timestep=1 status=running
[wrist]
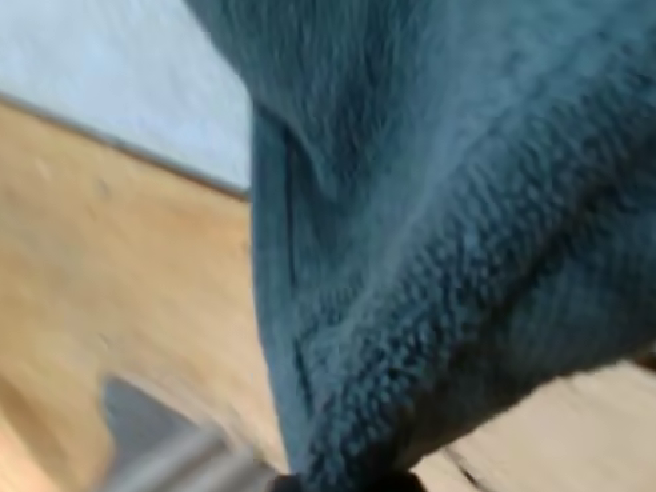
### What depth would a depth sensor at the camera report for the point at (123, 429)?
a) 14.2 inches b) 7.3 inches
a) 14.2 inches

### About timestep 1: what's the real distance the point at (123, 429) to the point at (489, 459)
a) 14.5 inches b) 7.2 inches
b) 7.2 inches

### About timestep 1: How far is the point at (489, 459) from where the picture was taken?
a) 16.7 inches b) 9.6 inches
b) 9.6 inches

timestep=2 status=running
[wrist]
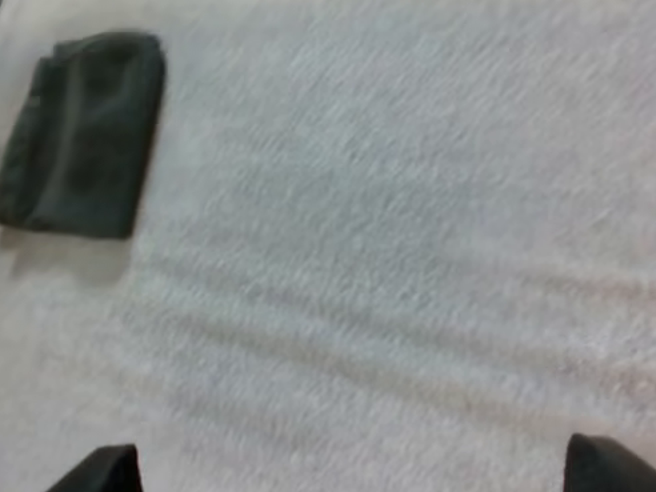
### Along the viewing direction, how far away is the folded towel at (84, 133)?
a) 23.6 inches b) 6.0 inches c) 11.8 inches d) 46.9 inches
a) 23.6 inches

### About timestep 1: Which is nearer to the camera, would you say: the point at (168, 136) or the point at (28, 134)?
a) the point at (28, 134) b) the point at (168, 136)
b) the point at (168, 136)

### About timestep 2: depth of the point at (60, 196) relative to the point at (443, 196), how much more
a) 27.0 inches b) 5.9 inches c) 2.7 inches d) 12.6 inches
b) 5.9 inches

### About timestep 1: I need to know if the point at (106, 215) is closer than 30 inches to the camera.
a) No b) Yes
b) Yes

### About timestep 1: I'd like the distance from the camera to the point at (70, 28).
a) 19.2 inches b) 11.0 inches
b) 11.0 inches

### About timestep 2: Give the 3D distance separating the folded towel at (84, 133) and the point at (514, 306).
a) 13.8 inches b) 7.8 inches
a) 13.8 inches

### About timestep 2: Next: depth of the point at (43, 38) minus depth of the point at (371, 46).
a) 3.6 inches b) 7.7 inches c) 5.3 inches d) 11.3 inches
b) 7.7 inches

